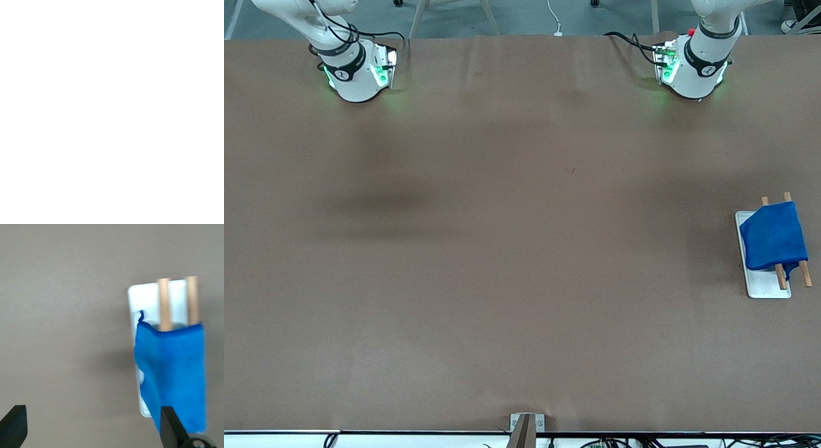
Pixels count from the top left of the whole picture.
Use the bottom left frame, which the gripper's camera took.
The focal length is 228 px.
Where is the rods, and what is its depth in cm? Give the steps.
Position in the image: (163, 302)
Endpoints: (164, 278), (166, 330)
Apparent span = sqrt((166 - 164)^2 + (330 - 278)^2) = 52 px
Physical span ≈ 6.2 cm
Distance from the camera = focal length * physical span / apparent span = 228 * 6.2 / 52 = 27.2 cm
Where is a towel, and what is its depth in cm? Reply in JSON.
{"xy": [173, 367], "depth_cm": 28.8}
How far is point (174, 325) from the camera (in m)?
0.402
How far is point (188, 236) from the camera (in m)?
0.384
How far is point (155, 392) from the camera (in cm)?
31.5
